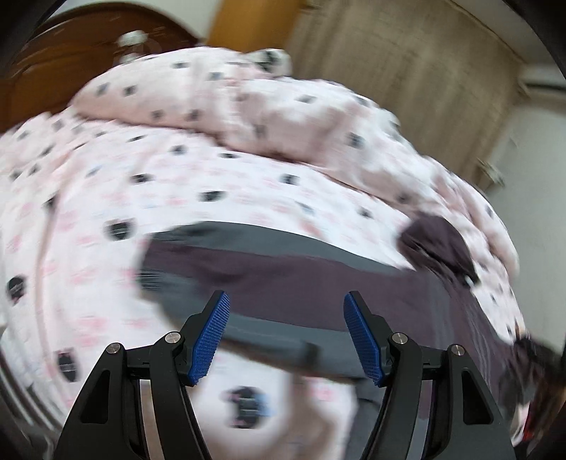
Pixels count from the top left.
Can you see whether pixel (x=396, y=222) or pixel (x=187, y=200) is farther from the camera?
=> pixel (x=396, y=222)
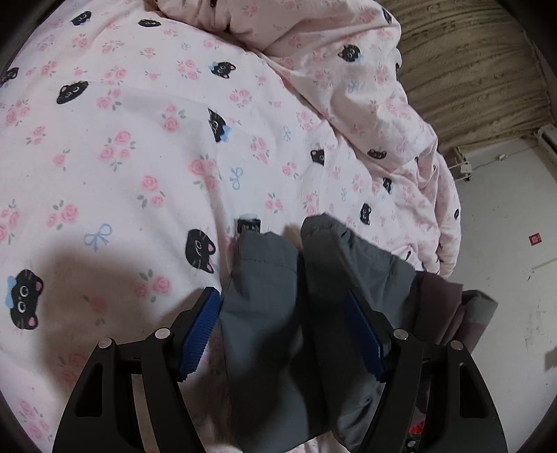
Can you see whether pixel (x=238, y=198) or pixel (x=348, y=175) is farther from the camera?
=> pixel (x=348, y=175)
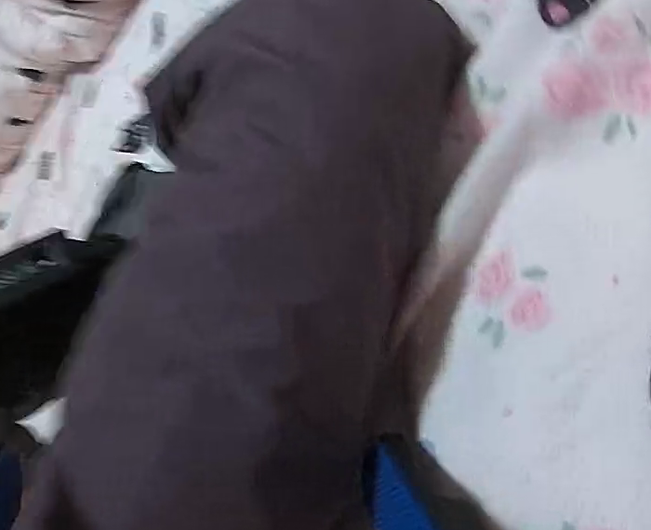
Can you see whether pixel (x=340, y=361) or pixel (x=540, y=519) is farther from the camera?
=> pixel (x=340, y=361)
